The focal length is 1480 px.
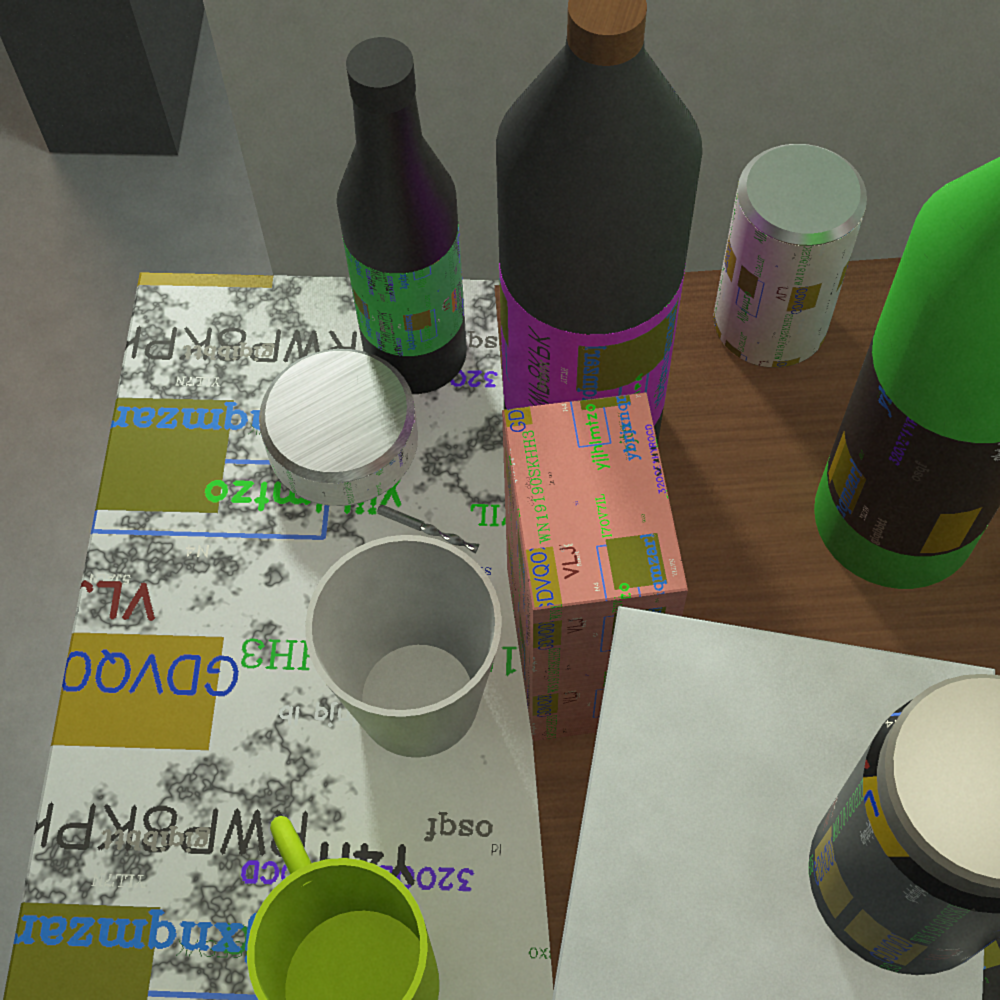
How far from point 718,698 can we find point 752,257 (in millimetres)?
297

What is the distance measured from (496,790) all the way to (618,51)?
1.196ft

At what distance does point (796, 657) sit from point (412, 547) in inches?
8.13

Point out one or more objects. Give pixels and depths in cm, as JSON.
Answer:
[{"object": "bottle", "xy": [400, 225], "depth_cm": 71.8}]

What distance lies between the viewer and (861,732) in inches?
21.72

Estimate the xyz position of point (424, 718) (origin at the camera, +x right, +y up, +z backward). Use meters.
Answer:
(-0.034, -0.098, -0.663)

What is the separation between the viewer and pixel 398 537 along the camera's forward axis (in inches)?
27.32

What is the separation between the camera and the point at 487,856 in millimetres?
723

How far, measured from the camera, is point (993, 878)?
0.404m

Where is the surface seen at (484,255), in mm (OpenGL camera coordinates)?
(-14, 219, -1327)

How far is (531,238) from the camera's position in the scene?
0.633 meters

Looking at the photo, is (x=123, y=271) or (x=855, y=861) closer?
(x=855, y=861)

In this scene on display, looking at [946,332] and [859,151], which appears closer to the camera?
[946,332]

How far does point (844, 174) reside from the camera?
0.761m

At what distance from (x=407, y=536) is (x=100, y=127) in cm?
148.8

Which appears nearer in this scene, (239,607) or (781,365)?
(239,607)

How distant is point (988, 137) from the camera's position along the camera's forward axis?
1166 mm

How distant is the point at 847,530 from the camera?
30.08 inches
